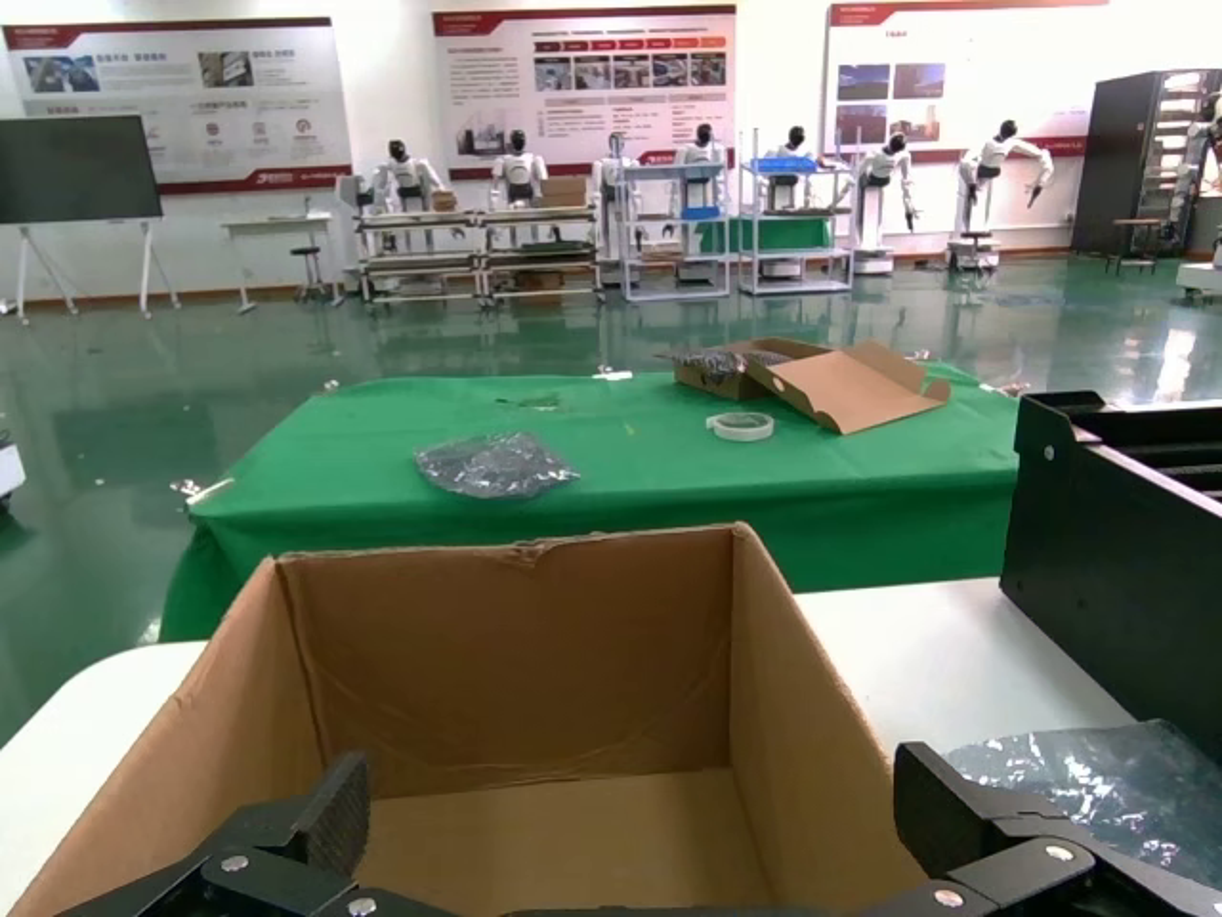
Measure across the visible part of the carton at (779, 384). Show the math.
Real size ≈ 42.4 cm
Opposite edges: (684, 383), (949, 388)
Size in pixels = √((949 - 684)² + (388 - 383)²) = 265 px
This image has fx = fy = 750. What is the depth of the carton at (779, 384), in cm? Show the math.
Depth = focal length × real size / size in pixels = 750 × 42.4 / 265 = 120.0 cm
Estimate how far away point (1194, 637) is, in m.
0.41
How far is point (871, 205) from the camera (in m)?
6.62
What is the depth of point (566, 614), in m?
0.39
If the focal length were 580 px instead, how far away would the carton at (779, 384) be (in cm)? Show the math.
Depth = focal length × real size / size in pixels = 580 × 42.4 / 265 = 92.8 cm
